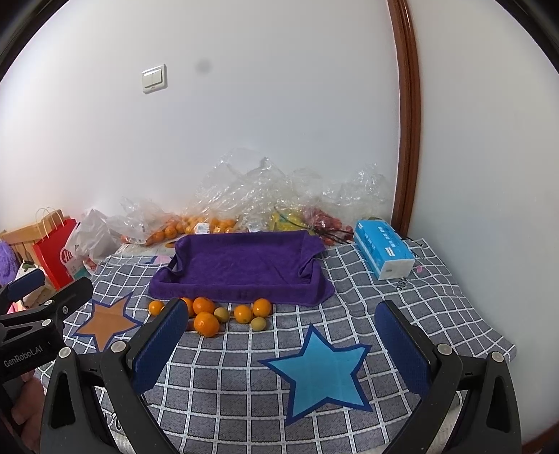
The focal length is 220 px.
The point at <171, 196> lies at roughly 68.5 cm from the camera.
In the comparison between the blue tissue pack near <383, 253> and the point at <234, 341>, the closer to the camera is the point at <234, 341>.
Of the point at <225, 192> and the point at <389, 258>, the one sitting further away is the point at <225, 192>.
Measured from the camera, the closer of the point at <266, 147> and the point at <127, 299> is the point at <127, 299>.
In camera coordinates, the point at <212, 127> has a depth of 59.7 cm.
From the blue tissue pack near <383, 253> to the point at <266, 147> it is 44.0 cm.
